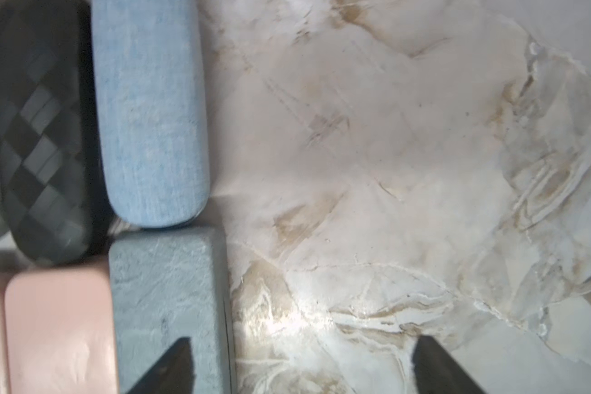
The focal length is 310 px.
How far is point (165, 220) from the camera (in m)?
0.188
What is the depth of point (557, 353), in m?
0.224
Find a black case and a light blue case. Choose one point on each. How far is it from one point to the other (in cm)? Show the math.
Black case: pixel (53, 189), depth ≈ 17.8 cm
Light blue case: pixel (144, 9), depth ≈ 17.8 cm
Offset across the image ≈ 11.1 cm
Depth offset = 17.8 − 17.8 = 0.0 cm
Total distance = √(offset across the image² + depth offset²) = √(11.1² + 0.0²) = 11.1 cm
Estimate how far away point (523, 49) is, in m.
0.218
